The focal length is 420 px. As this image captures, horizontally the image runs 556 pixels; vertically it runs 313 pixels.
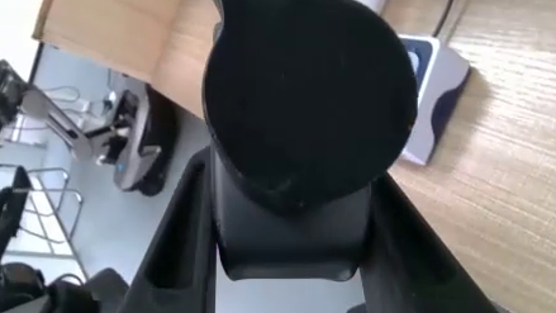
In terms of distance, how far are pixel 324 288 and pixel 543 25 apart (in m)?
1.10

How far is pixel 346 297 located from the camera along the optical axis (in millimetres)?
1291

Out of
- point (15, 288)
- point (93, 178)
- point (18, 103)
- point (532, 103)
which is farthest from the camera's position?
point (93, 178)

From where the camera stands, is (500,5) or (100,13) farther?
(100,13)

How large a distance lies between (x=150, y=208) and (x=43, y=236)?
4.656 feet

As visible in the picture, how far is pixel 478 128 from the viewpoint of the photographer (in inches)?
16.12

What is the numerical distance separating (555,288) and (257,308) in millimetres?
1314

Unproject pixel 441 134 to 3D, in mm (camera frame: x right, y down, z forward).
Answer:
(162, -21, 430)

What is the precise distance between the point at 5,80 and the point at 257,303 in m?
1.40

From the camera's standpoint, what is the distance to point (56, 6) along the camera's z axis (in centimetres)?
79.1

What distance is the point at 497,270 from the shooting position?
1.202ft

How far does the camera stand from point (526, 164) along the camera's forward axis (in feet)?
1.23

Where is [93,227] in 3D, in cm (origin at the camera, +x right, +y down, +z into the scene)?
(-128.1, 48.9, 274.9)

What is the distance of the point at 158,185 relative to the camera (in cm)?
216.7

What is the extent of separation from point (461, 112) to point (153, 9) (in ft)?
2.31

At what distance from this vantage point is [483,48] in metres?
0.43

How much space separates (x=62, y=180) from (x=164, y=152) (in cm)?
181.6

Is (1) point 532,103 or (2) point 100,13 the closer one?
(1) point 532,103

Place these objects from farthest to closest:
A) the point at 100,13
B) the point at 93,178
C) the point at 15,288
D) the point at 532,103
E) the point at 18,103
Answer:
the point at 93,178 > the point at 18,103 > the point at 100,13 > the point at 15,288 > the point at 532,103

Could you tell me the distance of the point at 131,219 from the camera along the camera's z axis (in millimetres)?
2393

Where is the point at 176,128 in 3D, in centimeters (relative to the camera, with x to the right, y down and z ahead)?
(-55.0, -15.1, 221.7)

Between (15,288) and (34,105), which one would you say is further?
(34,105)

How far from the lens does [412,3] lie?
19.81 inches
